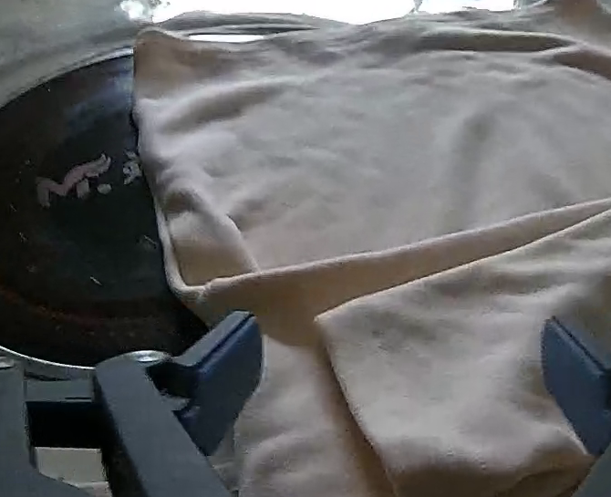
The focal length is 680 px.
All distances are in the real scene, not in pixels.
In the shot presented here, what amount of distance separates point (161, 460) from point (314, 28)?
340 millimetres

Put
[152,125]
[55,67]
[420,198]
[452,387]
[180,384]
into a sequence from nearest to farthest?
[180,384], [452,387], [420,198], [152,125], [55,67]

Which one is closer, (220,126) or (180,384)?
(180,384)

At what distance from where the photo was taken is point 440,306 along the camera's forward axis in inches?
7.62

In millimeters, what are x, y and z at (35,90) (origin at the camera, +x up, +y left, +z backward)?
(82, 151, -346)

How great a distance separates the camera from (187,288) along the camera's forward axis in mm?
211

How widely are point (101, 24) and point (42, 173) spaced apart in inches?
6.31

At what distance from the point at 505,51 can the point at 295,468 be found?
26.8cm

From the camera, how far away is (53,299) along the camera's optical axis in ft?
0.767

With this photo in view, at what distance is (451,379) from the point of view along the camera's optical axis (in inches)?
6.85

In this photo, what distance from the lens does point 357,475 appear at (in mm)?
157

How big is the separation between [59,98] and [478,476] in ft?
0.947

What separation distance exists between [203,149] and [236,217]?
4.7cm

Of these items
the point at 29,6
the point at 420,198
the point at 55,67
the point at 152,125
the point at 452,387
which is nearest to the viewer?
the point at 452,387

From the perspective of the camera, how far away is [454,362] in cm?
17.9

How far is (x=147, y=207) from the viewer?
0.272 m

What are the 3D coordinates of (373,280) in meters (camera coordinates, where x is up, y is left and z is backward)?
(-0.010, -0.021, -0.207)

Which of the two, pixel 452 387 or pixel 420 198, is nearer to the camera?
pixel 452 387

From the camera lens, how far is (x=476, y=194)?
0.255 metres

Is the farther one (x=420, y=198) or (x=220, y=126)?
(x=220, y=126)

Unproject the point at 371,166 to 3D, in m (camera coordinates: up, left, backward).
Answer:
(0.033, -0.027, -0.275)

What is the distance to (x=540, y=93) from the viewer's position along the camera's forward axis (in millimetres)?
304

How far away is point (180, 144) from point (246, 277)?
10.3cm
